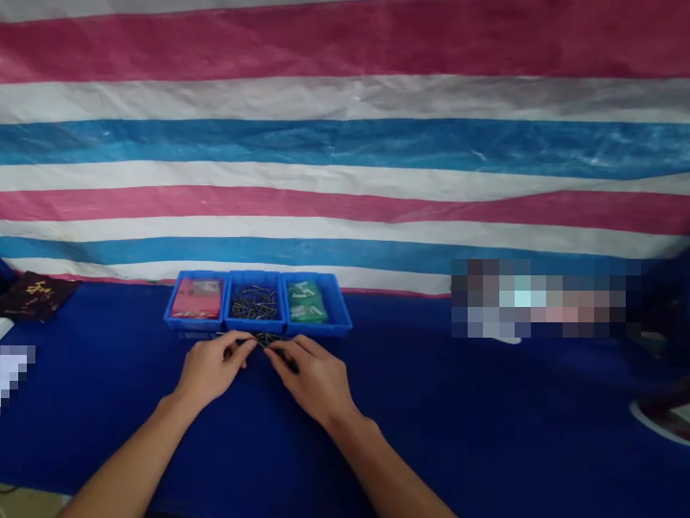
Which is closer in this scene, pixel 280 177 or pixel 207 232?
pixel 280 177

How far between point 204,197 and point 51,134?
25.3 centimetres

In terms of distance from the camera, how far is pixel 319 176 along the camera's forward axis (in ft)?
1.475

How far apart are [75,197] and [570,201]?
0.729 meters

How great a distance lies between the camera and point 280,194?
47.4cm

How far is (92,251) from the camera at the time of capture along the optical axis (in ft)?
1.437

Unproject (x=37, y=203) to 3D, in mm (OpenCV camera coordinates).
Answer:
(-471, -118, 333)

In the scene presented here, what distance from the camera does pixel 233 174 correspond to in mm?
429

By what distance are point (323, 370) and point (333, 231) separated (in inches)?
11.42

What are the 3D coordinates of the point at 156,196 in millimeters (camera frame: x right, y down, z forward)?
(-289, -136, 419)

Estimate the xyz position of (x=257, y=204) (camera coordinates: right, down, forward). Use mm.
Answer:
(-133, -119, 489)

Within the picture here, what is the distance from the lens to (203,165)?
40.5 cm

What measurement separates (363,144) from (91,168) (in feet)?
1.283

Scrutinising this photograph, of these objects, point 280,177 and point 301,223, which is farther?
point 301,223

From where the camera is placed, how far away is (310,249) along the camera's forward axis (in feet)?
1.888

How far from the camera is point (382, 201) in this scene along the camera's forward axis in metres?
0.497

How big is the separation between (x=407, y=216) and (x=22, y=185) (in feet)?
2.020

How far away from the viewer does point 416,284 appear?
0.655 metres

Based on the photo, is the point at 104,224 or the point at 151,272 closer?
the point at 104,224

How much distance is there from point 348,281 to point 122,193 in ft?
1.525

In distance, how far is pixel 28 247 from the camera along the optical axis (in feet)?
1.291
